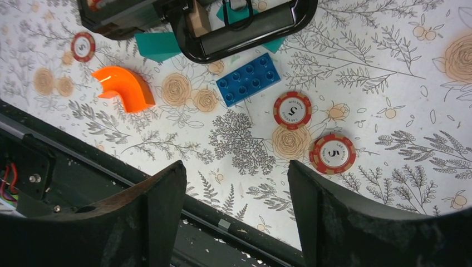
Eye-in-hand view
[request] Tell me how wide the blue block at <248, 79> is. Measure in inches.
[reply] That'd be about 1.2 in.
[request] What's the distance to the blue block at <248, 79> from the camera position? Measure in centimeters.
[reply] The depth is 25.3 cm.
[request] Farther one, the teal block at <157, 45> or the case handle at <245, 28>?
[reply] I'd go with the teal block.
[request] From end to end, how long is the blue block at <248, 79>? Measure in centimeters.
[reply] Estimated 6.3 cm.
